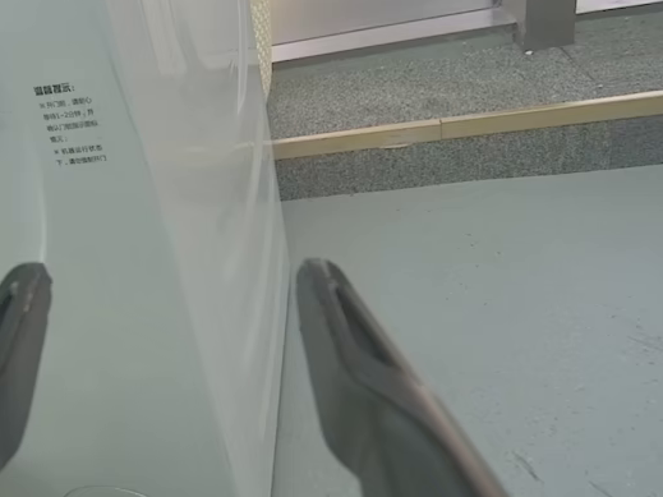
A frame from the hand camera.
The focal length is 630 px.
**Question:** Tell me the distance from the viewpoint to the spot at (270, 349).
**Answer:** 0.69 meters

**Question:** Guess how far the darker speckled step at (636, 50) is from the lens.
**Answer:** 1.16 meters

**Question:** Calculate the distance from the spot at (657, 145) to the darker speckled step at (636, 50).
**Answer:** 0.19 meters

